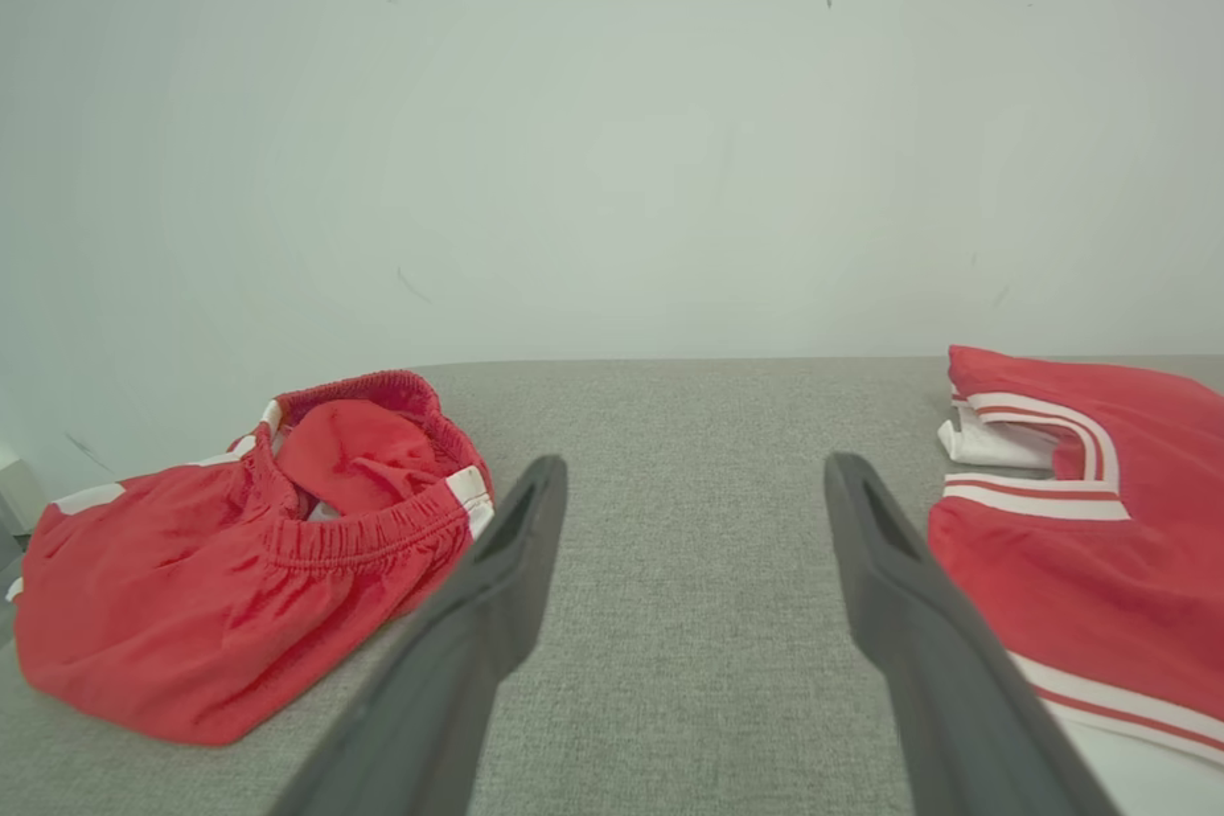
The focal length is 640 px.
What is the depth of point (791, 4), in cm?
50.8
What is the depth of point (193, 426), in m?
0.706
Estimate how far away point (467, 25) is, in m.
0.523
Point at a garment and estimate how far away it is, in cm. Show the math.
Pixel: (220, 571)
Edge pixels: (25, 677), (481, 463)
Size in pixels = sqrt((481 - 25)^2 + (677 - 463)^2) = 504 px
True size: about 19.7 cm
Depth = focal length * true size / size in pixels = 640 * 19.7 / 504 = 25.0 cm
